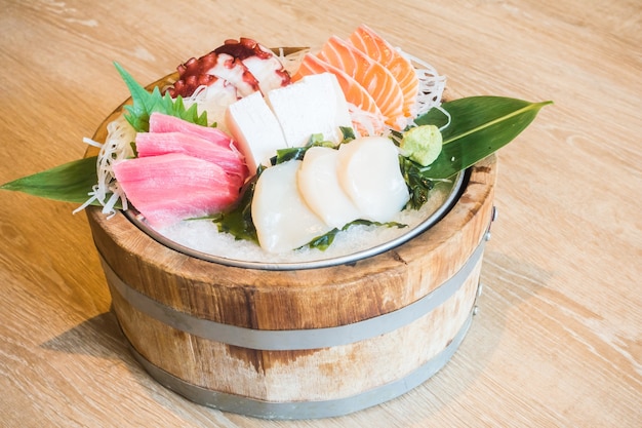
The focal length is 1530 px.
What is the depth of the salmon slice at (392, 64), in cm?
95.5
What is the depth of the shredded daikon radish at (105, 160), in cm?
89.3
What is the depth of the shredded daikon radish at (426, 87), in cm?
96.5
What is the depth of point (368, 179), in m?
0.865
